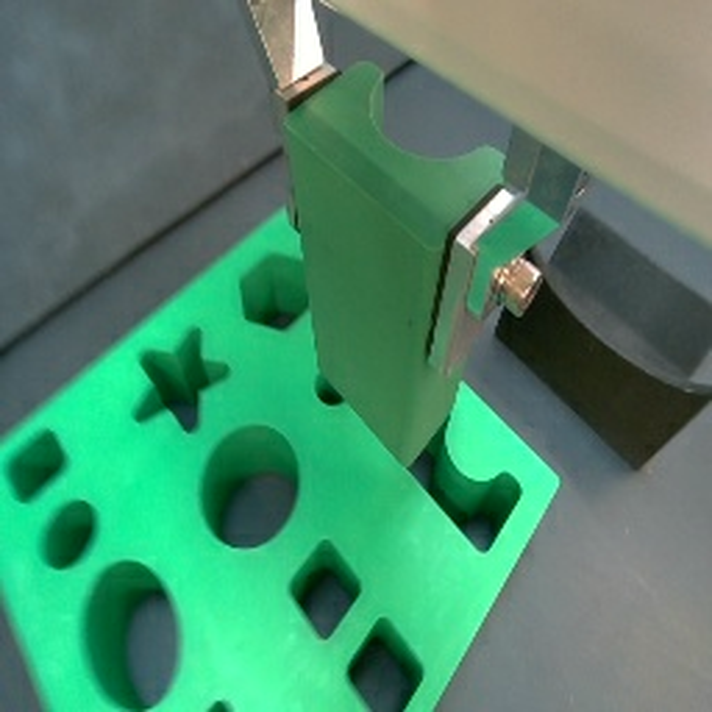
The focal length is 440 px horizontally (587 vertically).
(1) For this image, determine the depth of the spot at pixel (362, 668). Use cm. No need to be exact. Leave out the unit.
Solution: 24
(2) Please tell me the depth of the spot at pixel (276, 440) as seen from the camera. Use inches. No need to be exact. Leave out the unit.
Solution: 10
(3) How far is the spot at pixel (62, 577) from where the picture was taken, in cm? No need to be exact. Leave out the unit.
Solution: 21
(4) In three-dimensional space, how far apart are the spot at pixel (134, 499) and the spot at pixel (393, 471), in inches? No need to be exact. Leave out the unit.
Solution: 5
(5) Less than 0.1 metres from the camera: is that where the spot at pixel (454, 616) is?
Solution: no
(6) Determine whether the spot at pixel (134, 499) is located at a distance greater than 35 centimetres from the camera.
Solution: no
